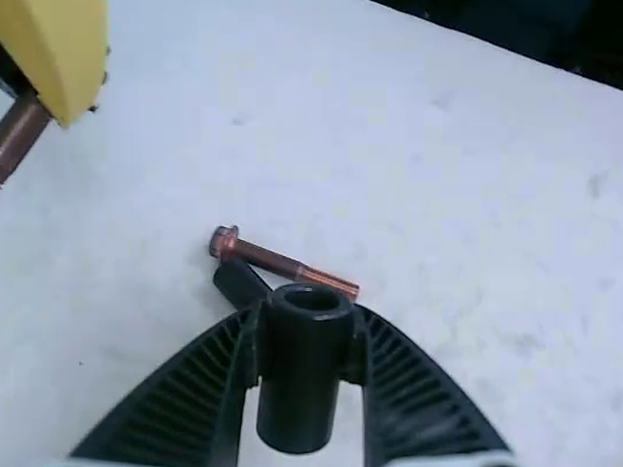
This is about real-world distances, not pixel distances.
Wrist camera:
How far is pixel (309, 239) away from pixel (110, 302)? No need to be exact.

10 cm

Is pixel (162, 352) at less than 13 cm from the camera? (yes/no)

No

How far does the camera sit from pixel (110, 302)? No need to be exact.

25 cm

Judging by depth only, is pixel (119, 394) nearer to the viewer than pixel (30, 264)? (yes/no)

Yes

how far is it pixel (386, 370) to pixel (30, 264)
No need to be exact.

21 cm

Give me the range from the camera to pixel (386, 370). No need to be exact.

11 cm

Guess how far pixel (242, 379) is from the lens. No need to be exact.

11 cm

